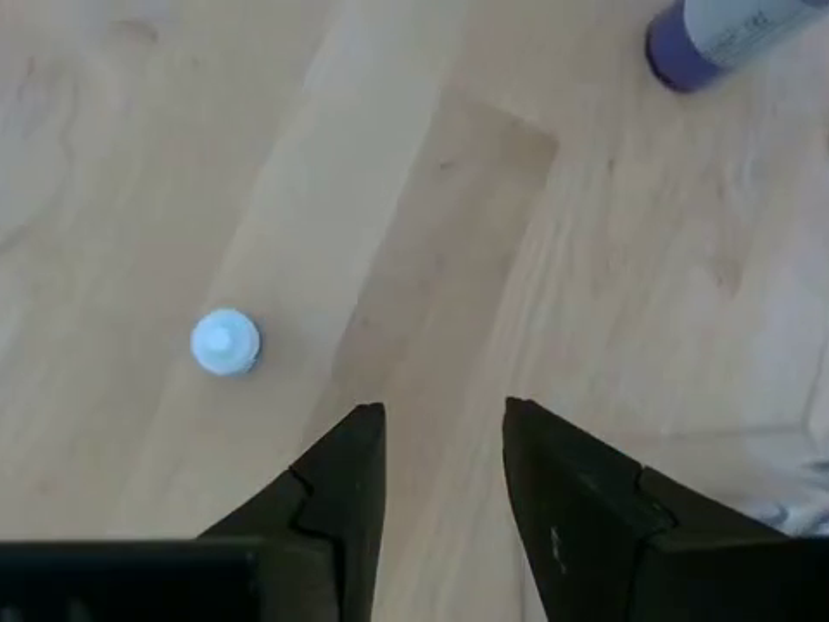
To nest the bottle at pixel (707,33) onto the white cap at pixel (223,336), which horizontal direction must the bottle at pixel (707,33) move as the camera sees it: left or right? Format: JSON
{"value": "left"}
If a detector's box slid from the white cap at pixel (223,336) onto the bottle at pixel (707,33) by mistake, did it slide right or left? Format: JSON
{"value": "right"}
After mirroring the image top-to-bottom, which would appear higher, the bottle at pixel (707,33) or the white cap at pixel (223,336)? Format: JSON
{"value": "the white cap"}
